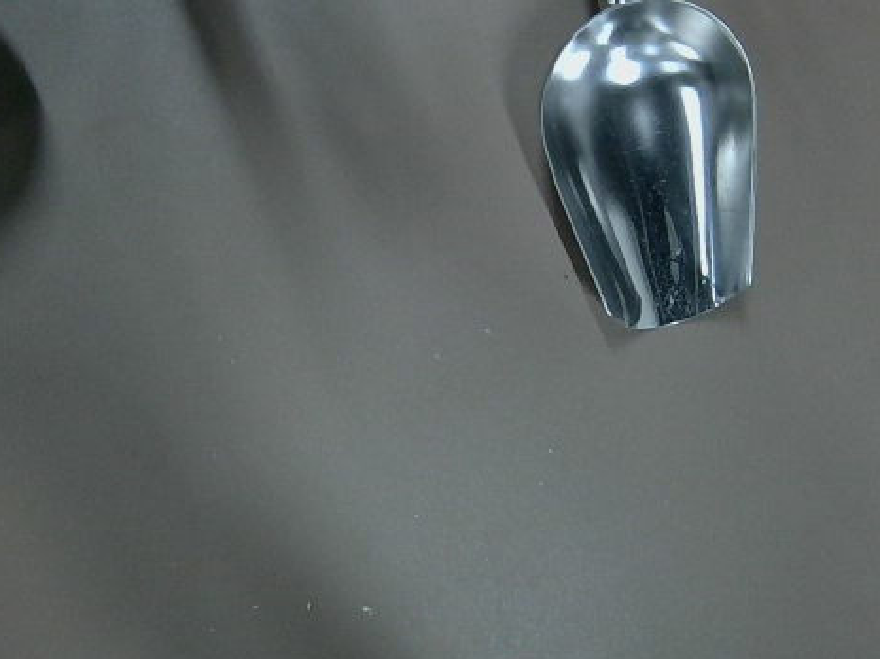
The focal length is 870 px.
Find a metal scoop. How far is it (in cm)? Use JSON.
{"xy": [650, 122], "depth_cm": 38.6}
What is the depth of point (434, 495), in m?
0.410
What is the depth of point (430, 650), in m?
0.409
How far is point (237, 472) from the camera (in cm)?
40.5
